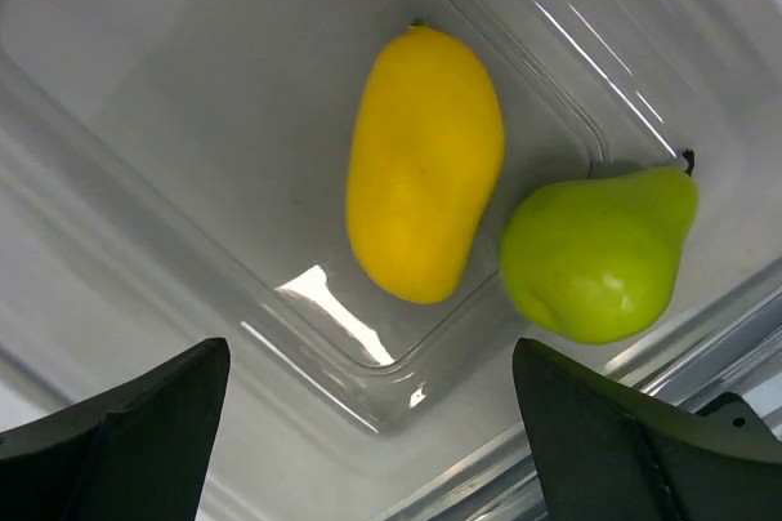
A guess about which side of the yellow fruit at (428, 138) the green pear is on turned out correct. Which side was guessed, left or right?
A: right
B: left
A: right
Sweeping the gripper from the image's left edge toward its right edge, which object does it meet first, the yellow fruit at (428, 138) or the green pear?
A: the yellow fruit
B: the green pear
A: the yellow fruit
Which is safer from a crop that removes the bottom part of the photo, the yellow fruit at (428, 138) or the green pear?
A: the yellow fruit
B: the green pear
A: the yellow fruit
If objects were handed over in order from the top of the image to the bottom, which of the yellow fruit at (428, 138) or the green pear would be handed over first?
A: the yellow fruit
B: the green pear
A: the yellow fruit
